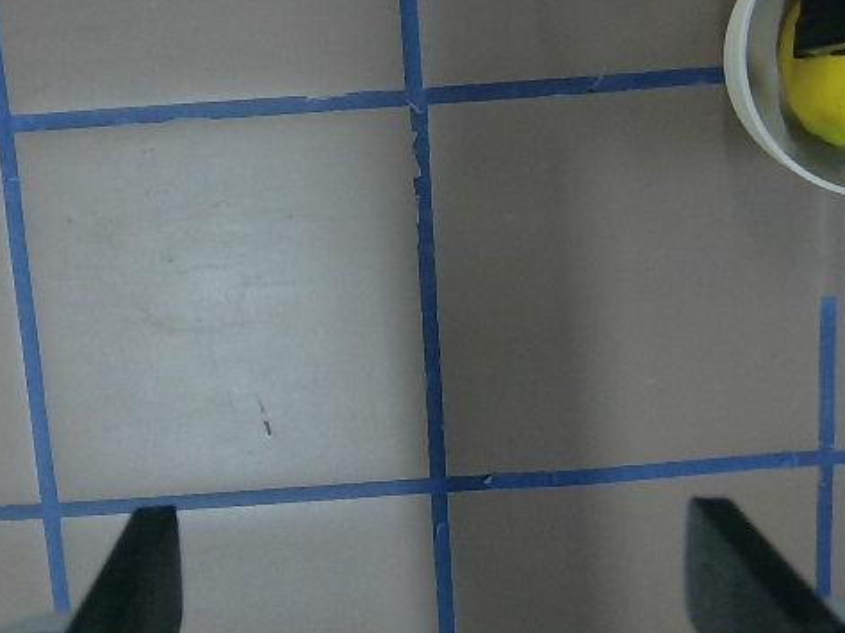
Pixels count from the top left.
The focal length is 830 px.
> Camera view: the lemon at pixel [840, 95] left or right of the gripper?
right
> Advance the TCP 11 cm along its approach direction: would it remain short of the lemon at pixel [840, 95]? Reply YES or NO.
YES
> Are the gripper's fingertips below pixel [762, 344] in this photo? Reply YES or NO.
YES
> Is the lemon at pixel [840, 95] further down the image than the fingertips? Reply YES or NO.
NO
